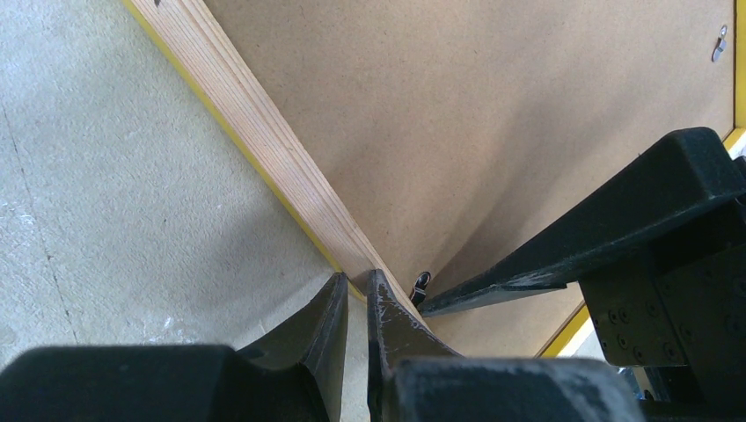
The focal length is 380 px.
Compared with the fingertips, the brown sheet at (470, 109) sits off to the side by 1.9 inches right.
The small metal clip at (723, 30) lies roughly 12.5 inches from the fingertips.
The approach-axis offset between the TCP and the brown sheet is 2.6 inches.
